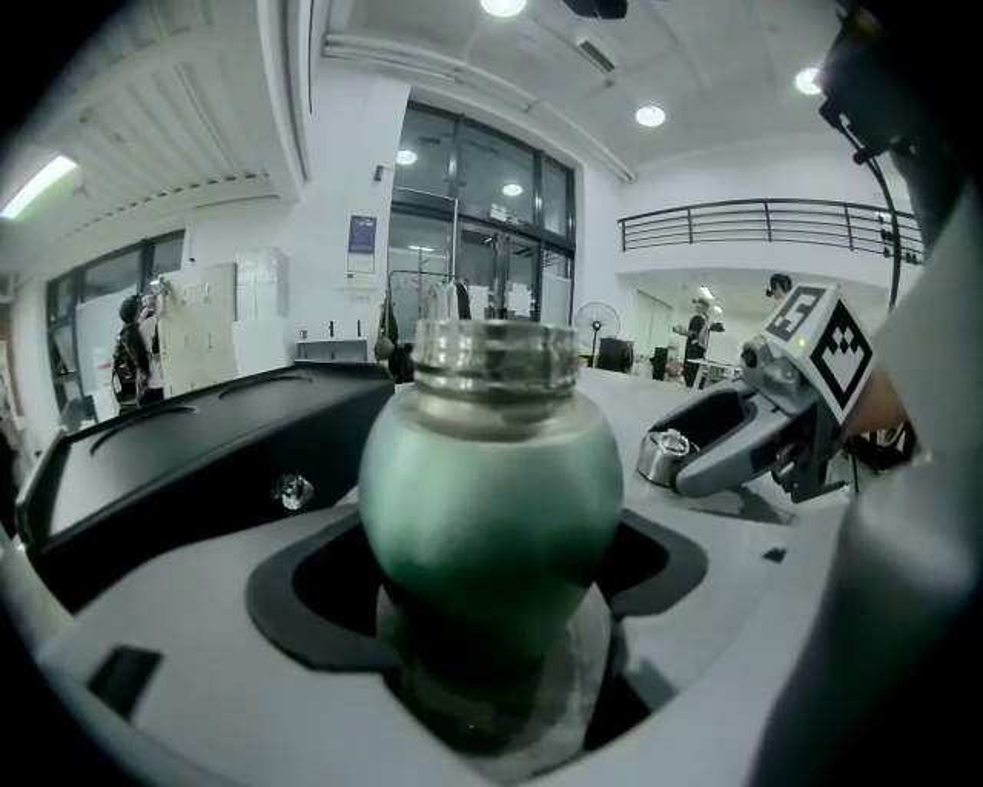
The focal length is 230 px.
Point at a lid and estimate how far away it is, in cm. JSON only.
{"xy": [469, 358], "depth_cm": 7.8}
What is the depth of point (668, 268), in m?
3.644
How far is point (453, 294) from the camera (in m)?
2.660
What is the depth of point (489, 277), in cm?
344.6
